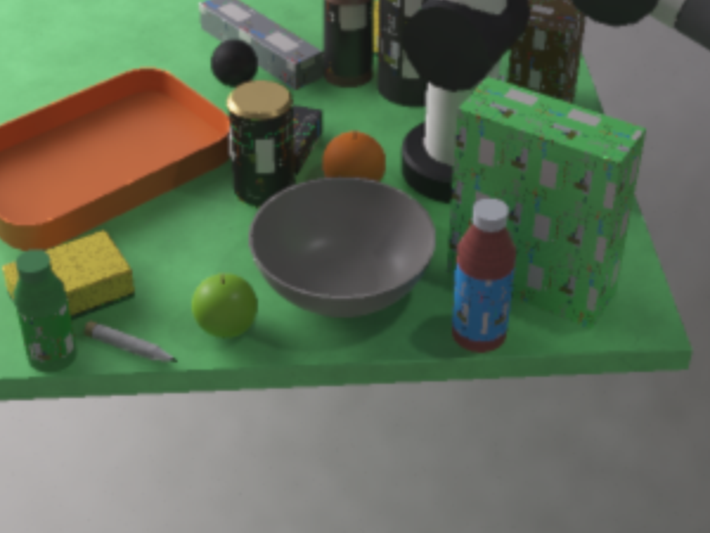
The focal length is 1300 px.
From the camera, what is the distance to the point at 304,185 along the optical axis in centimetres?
130.4

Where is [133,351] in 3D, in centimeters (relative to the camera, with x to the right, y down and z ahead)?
(-20.4, 7.9, 120.5)

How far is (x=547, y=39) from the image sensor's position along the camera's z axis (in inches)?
55.69

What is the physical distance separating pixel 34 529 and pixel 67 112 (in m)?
0.79

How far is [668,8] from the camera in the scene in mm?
1168

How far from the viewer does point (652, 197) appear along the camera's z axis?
8.580 ft

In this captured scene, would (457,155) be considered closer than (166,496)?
Yes

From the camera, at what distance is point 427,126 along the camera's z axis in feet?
4.53

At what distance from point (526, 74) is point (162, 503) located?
3.146 ft

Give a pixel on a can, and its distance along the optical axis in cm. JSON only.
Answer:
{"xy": [261, 140], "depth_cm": 131.2}

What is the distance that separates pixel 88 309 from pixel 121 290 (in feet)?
0.12

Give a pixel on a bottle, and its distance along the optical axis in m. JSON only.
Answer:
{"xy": [483, 280], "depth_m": 1.158}

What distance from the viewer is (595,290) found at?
121.0cm

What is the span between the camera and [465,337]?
3.977 ft

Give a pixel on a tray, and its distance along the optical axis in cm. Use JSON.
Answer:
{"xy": [88, 157], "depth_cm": 143.6}

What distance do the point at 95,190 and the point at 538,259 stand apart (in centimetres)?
48.5

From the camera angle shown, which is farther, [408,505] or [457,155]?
[408,505]

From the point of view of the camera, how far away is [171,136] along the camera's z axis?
1.47 m

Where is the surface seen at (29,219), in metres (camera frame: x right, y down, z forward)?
(-0.339, -0.049, 1.356)
